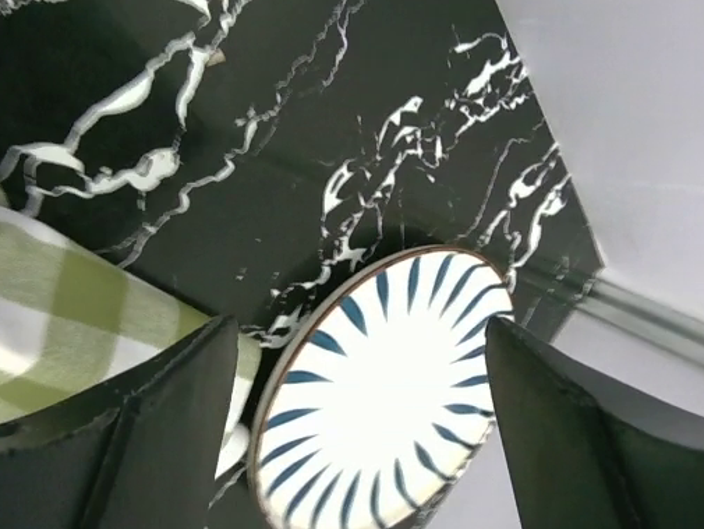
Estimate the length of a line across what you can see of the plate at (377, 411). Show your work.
True size ≈ 19.9 cm
Edges: (274, 528), (492, 266)
Size in pixels = √((492 − 274)² + (528 − 266)²) = 341 px
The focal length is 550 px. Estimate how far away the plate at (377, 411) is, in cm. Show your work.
Depth = focal length × true size / size in pixels = 550 × 19.9 / 341 = 32.1 cm
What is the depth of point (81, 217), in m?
0.200
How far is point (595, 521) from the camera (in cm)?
8.0
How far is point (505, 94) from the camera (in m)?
0.322
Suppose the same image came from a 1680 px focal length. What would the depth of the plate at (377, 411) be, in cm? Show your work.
Depth = focal length × true size / size in pixels = 1680 × 19.9 / 341 = 98.0 cm
